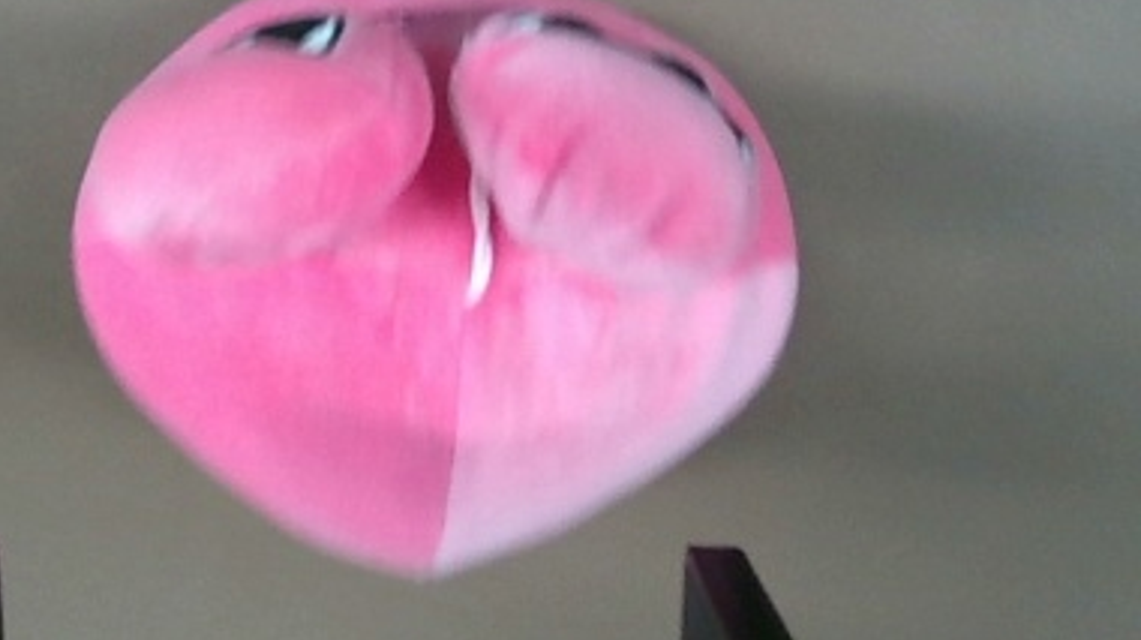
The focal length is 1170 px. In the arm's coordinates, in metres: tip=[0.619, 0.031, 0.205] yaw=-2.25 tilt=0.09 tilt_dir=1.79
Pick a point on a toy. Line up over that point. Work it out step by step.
Toy: at (439, 244)
Going straight down, the gripper lands at: (391, 395)
Offset right in the image ≈ 0.011 m
Offset up in the image ≈ 0.033 m
Image right, in the arm's axes = (cos(yaw), sin(yaw)) = (cos(-2.25), sin(-2.25)) = (-0.628, -0.778)
Image up, in the arm's axes = (-sin(yaw), cos(yaw)) = (0.778, -0.628)
Move = offset right × image right + offset up × image up = 0.011 × (-0.628, -0.778) + 0.033 × (0.778, -0.628) = (0.019, -0.029) m
Target = tip + move = (0.619, 0.031) + (0.019, -0.029) = (0.638, 0.002) m
Distance to move = √(0.019² + (-0.029)²) = 0.035 m
Lined up before moving (within 0.02 m)? 0.035 ≥ 0.02, so no
